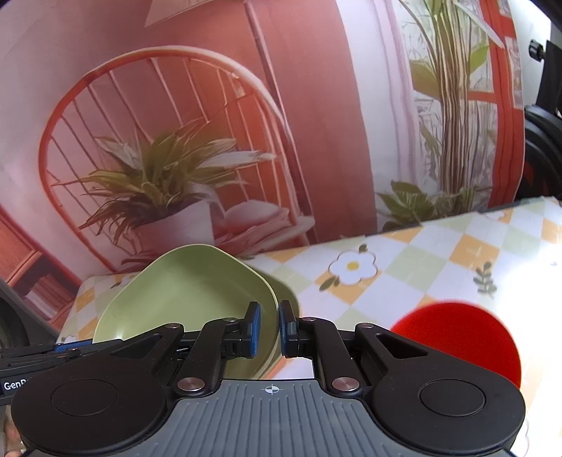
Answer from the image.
Find the depth of pixel (370, 304).
A: 253 millimetres B: 118 millimetres
Answer: A
Say whether the red bowl at (460, 337) sits closer to the lens than pixel (79, 85) does.
A: Yes B: No
Answer: A
Quick one: depth of pixel (90, 302)?
A: 250 millimetres B: 92 millimetres C: 413 millimetres D: 151 millimetres
Answer: C
Along the viewing direction, how far away is pixel (409, 179)?
A: 164 millimetres B: 631 millimetres C: 257 millimetres D: 403 millimetres
Answer: D
What depth does the camera see pixel (316, 34) at?
A: 445 millimetres B: 245 millimetres
Answer: B
